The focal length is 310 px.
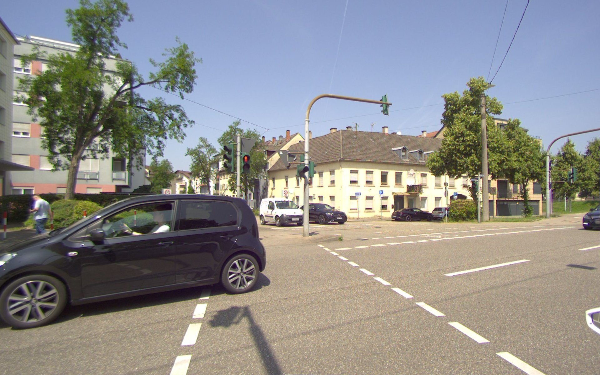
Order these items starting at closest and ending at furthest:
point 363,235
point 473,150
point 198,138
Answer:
point 363,235 → point 473,150 → point 198,138

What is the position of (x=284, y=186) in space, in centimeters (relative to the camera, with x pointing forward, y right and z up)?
(4675, -271, 46)

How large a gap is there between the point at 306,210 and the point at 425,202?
31.2m

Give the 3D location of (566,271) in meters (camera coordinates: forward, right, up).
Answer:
(6.26, 5.37, -1.59)

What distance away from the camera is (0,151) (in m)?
27.0

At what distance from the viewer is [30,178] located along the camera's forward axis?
1457 inches

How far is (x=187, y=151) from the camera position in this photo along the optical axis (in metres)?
70.7

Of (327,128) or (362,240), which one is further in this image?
(327,128)

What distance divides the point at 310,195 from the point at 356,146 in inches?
328

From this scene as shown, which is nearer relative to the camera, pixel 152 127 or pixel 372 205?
pixel 152 127

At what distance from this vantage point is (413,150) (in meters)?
39.3

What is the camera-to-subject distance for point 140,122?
22030 mm

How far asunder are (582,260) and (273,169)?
44567 millimetres

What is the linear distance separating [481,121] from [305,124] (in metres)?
18.7

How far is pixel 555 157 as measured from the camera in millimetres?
33709

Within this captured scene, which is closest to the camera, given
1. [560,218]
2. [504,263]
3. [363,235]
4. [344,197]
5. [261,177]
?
[504,263]

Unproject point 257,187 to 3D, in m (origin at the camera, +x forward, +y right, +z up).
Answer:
(56.35, -8.22, 0.33)

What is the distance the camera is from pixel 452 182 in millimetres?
40867

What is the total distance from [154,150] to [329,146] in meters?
21.6

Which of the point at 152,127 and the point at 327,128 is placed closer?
the point at 152,127

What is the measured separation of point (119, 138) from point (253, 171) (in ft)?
85.8

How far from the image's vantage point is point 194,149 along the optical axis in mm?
67115

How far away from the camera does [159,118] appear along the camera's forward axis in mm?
22775
